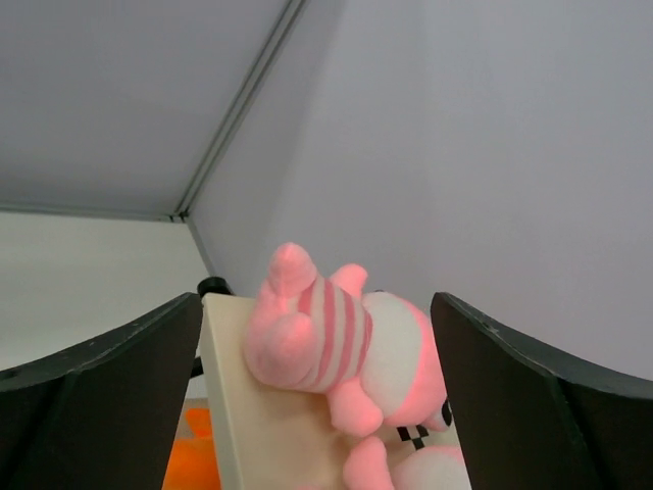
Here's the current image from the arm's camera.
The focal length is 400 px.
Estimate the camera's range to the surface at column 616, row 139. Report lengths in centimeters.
43.8

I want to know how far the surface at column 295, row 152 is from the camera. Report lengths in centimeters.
79.6

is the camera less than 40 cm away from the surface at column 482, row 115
No

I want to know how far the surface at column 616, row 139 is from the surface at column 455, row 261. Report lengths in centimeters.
23.5

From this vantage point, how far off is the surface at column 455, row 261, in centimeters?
56.7

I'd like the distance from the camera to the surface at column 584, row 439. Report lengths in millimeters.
65

